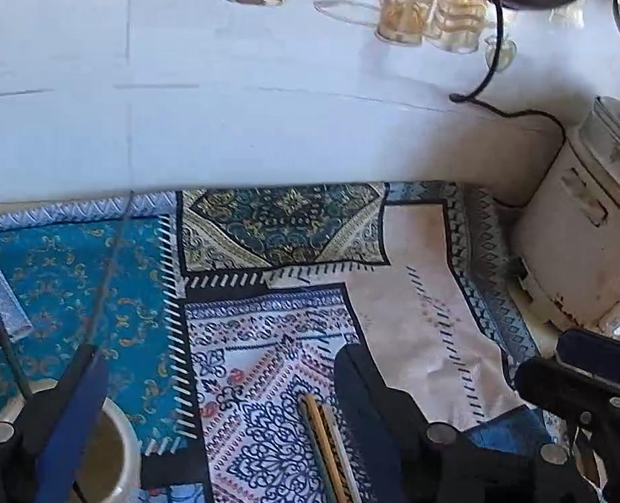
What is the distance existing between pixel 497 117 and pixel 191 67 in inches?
14.70

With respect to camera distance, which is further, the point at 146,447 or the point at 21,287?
the point at 21,287

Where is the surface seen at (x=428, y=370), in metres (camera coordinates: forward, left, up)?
(0.405, -0.126, -0.121)

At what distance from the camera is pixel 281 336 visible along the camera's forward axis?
0.389 metres

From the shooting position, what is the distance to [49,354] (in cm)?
30.2

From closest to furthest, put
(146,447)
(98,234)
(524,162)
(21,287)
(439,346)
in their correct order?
(146,447) → (21,287) → (98,234) → (439,346) → (524,162)

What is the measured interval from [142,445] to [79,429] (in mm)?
241

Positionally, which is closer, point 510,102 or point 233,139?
point 233,139

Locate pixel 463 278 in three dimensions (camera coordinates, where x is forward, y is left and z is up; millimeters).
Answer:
(522, -206, -35)

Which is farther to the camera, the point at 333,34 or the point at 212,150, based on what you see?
the point at 212,150

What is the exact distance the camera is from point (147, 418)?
11.68 inches

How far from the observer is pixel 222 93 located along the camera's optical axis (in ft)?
1.141

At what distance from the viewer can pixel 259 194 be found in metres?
0.427

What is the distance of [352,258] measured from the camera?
48.9 centimetres

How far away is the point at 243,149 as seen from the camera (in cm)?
40.0

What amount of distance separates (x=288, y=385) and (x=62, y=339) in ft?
0.686

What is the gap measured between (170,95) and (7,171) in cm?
18.4

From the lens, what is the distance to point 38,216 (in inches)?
13.40

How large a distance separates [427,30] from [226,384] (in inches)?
15.02

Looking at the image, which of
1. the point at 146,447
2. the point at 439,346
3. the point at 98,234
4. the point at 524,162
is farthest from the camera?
the point at 524,162

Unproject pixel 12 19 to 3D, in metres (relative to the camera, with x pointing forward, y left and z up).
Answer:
(0.225, 0.224, 0.189)

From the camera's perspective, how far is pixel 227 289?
1.344ft

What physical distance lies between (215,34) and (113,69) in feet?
0.301
